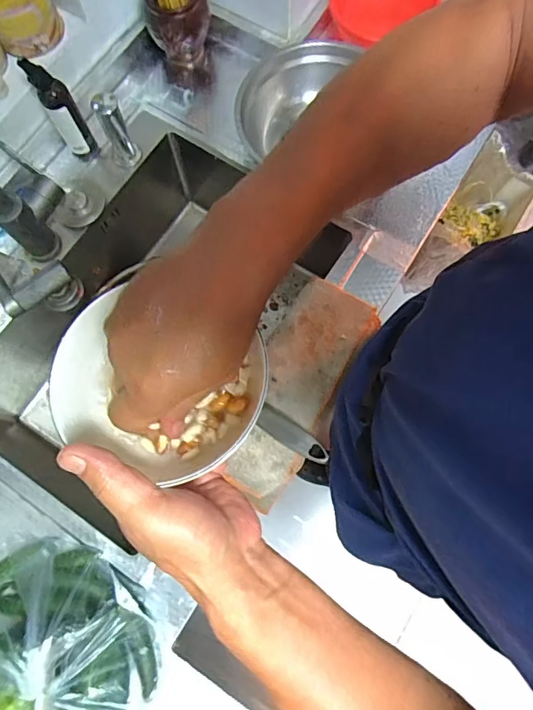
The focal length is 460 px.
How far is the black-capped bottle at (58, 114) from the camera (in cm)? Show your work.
Endpoints: (24, 58), (84, 159)
Real size ≈ 17.3 cm
Apparent size = √((84 - 24)² + (159 - 58)²) = 117 px
Depth = focal length × real size / apparent size = 460 × 17.3 / 117 = 68.0 cm
